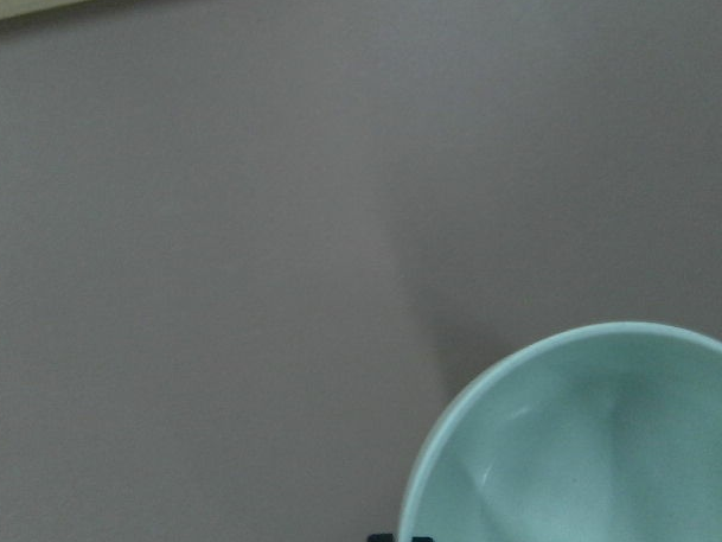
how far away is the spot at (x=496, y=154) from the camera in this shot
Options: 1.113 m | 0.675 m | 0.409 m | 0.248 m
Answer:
0.248 m
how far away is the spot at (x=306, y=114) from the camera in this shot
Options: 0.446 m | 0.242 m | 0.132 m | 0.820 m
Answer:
0.242 m
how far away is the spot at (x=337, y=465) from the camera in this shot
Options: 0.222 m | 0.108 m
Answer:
0.222 m
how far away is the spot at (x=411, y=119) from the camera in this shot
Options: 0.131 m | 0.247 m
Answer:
0.247 m
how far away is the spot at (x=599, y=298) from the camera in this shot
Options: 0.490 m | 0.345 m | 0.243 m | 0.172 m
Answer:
0.243 m
